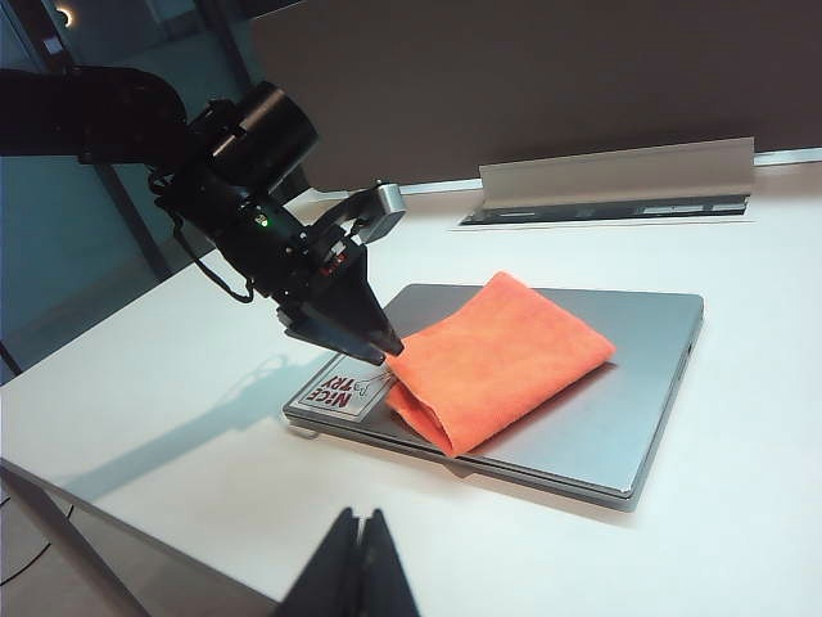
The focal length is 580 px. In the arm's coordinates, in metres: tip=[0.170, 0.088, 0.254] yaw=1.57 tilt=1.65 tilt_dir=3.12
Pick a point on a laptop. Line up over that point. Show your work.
Laptop: at (586, 444)
Going straight down, the gripper lands: below the image
Error right in the image ≈ 0.065 m
Error up in the image ≈ 0.249 m
Image right, in the arm's axes = (cos(yaw), sin(yaw)) = (cos(1.57), sin(1.57)) = (0.001, 1.000)
Image up, in the arm's axes = (-sin(yaw), cos(yaw)) = (-1.000, 0.001)
Move = error right × image right + error up × image up = 0.065 × (0.001, 1.000) + 0.249 × (-1.000, 0.001) = (-0.249, 0.065) m
Goal = tip + move = (0.170, 0.088) + (-0.249, 0.065) = (-0.079, 0.153) m
Distance to move = √((-0.249)² + 0.065²) = 0.257 m
Already lined up (within 0.02 m)? 0.257 ≥ 0.02, so no
